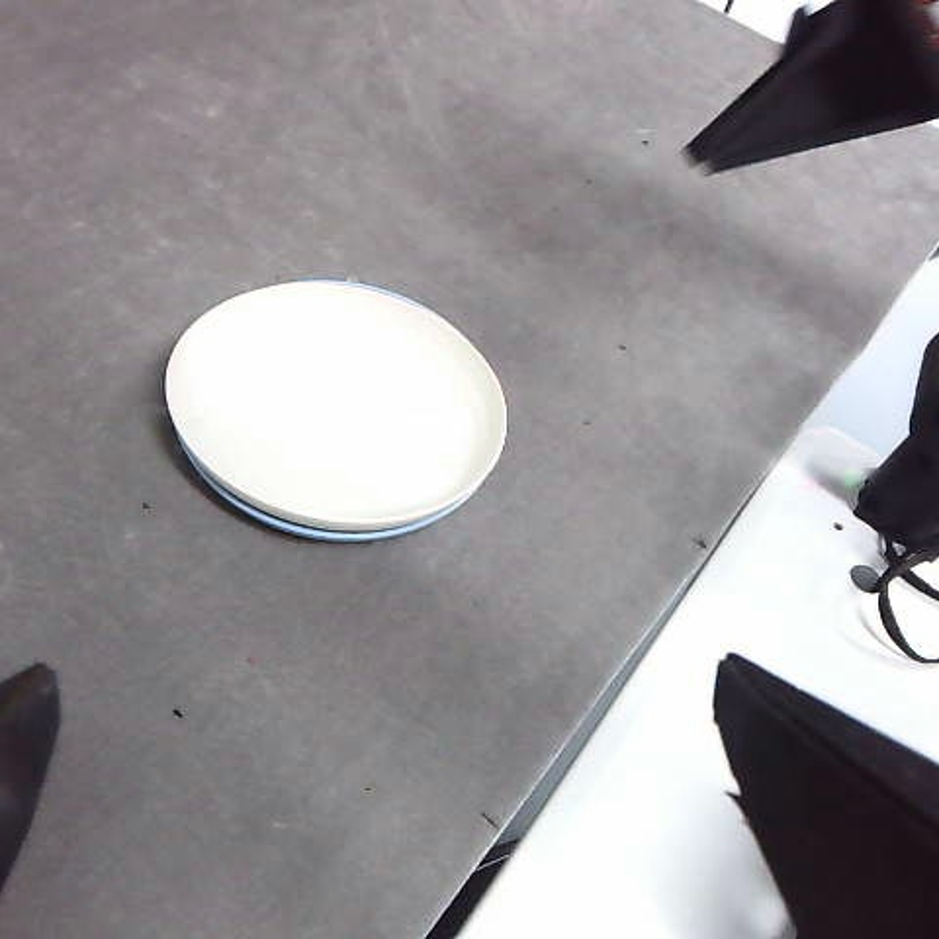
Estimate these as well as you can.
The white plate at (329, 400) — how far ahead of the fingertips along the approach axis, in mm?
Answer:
428
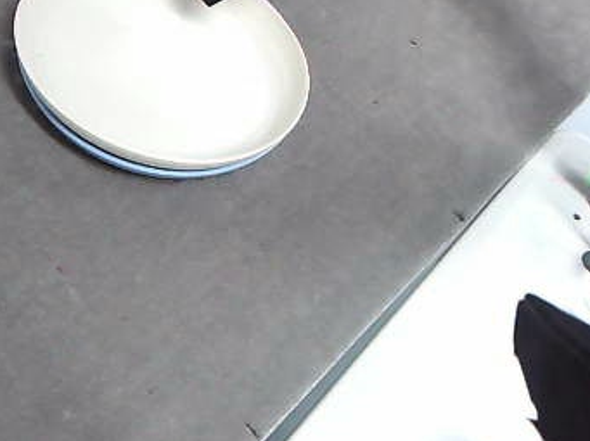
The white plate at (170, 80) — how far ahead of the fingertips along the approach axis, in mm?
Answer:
417
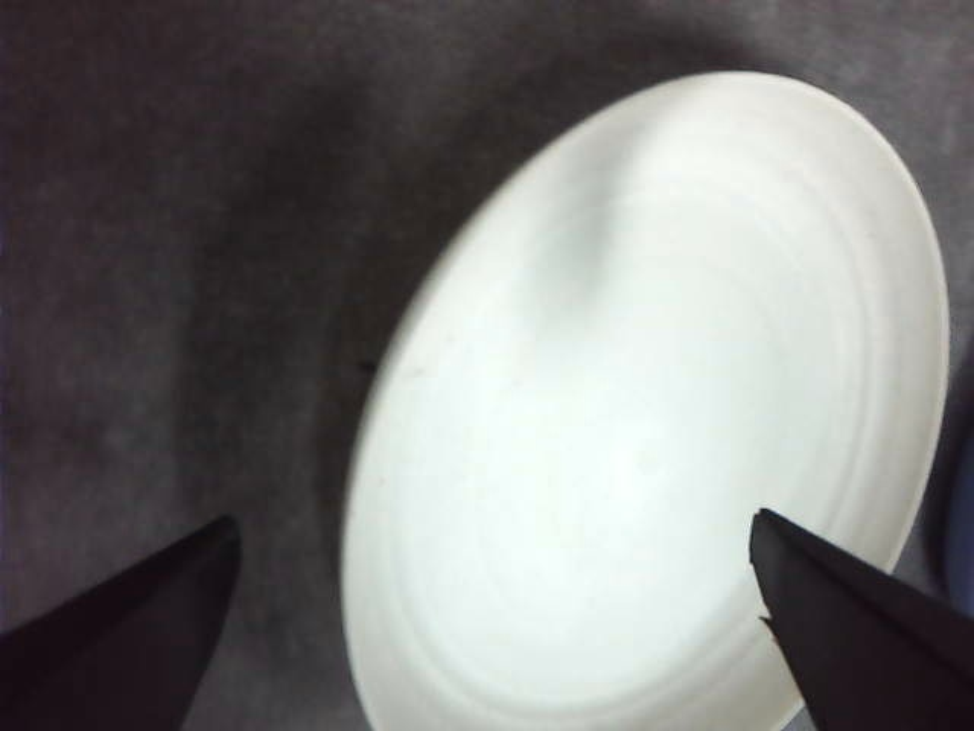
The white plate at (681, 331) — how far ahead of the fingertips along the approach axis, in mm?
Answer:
86
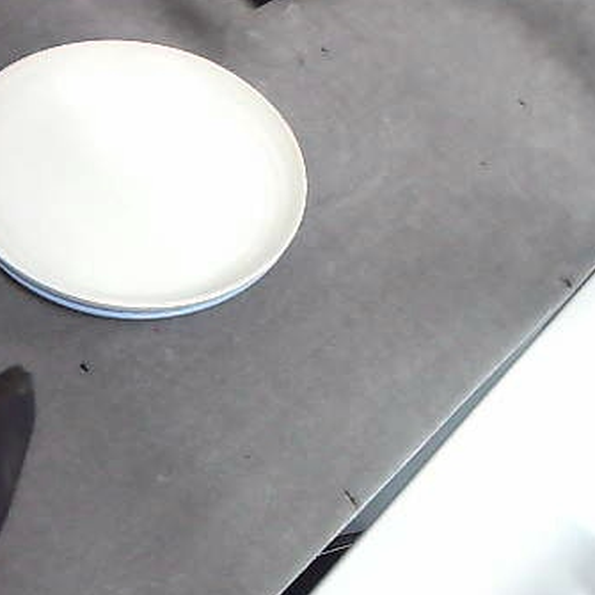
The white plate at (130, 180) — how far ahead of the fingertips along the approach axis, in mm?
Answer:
366
